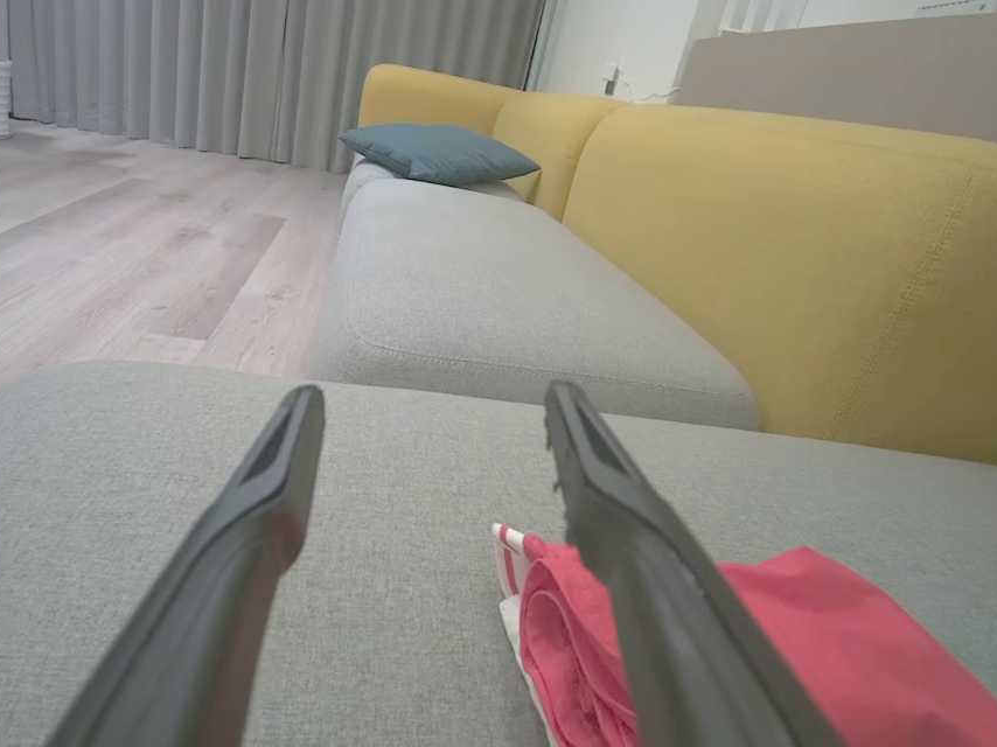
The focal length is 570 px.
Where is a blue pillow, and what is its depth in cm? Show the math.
Position in the image: (448, 155)
Opposite edges: (355, 151), (530, 159)
Apparent span = sqrt((530 - 355)**2 + (159 - 151)**2) = 175 px
Real span ~ 56.0 cm
Distance from the camera = focal length * real span / apparent span = 570 * 56.0 / 175 = 182.4 cm
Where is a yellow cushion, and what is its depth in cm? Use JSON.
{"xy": [884, 260], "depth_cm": 63.2}
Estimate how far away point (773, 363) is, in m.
0.764
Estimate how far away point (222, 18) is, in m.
3.265
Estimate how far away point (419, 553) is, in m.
0.298
